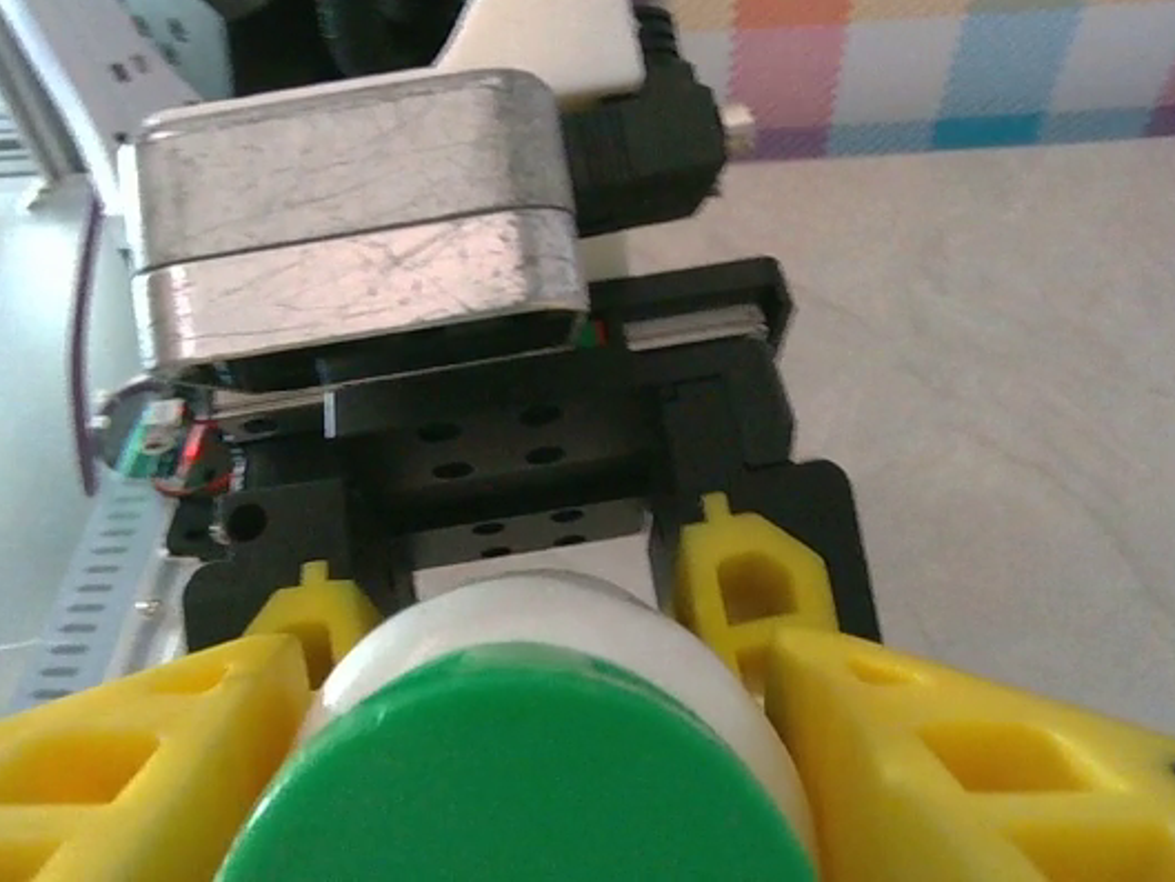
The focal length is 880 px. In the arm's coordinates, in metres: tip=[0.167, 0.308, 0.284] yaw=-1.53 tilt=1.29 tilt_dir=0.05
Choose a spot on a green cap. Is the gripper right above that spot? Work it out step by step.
Green cap: pixel (529, 794)
Going straight down, the gripper lands at: (532, 681)
Error right in the picture ≈ 0.000 m
Error up in the picture ≈ -0.022 m
Picture right, in the arm's axes = (cos(yaw), sin(yaw)) = (cos(-1.53), sin(-1.53)) = (0.041, -0.999)
Picture up, in the arm's axes = (-sin(yaw), cos(yaw)) = (0.999, 0.041)
Move = error right × picture right + error up × picture up = 0.000 × (0.041, -0.999) + (-0.022) × (0.999, 0.041) = (-0.022, -0.001) m
New position = tip + move = (0.167, 0.308) + (-0.022, -0.001) = (0.145, 0.307) m
Distance to move = √((-0.022)² + (-0.001)²) = 0.022 m
Lined up (within 0.02 m)? 0.022 ≥ 0.02, so no
